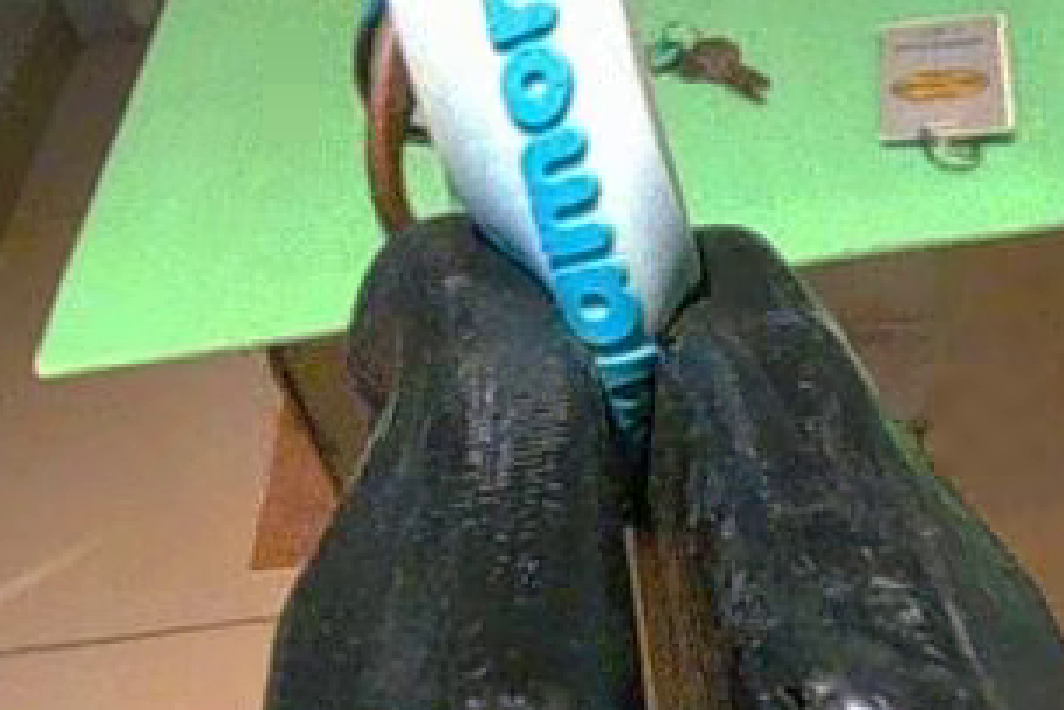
Input: For a two-finger grasp, how wide is the small card at (950, 82) in millimeters?
Output: 49 mm
Input: I'd like the distance from the camera to the small card at (950, 82). Answer in millimeters.
Output: 554 mm
